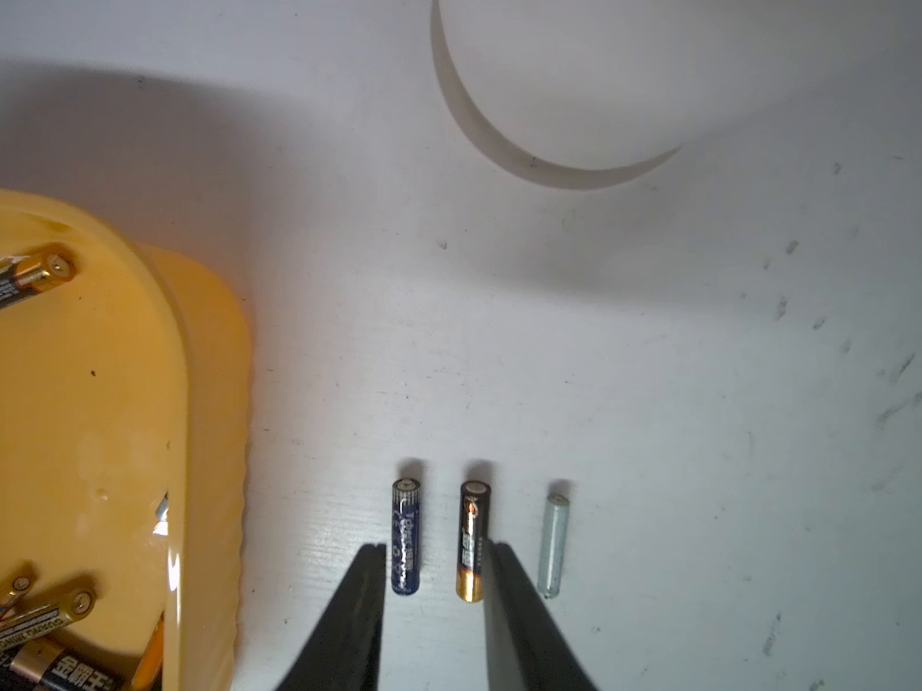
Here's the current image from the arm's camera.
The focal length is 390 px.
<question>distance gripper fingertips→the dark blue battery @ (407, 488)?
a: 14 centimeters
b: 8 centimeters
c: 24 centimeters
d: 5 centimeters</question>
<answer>b</answer>
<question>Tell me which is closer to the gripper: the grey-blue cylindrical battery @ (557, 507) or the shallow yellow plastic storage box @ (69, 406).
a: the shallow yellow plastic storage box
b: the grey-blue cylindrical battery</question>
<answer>b</answer>
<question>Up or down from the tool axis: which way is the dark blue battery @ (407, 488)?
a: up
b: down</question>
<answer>b</answer>
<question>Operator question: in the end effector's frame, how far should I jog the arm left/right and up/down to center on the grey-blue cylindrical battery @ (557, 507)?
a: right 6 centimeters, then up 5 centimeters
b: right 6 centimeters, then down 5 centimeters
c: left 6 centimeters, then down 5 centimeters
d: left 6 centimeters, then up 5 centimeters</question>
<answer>b</answer>
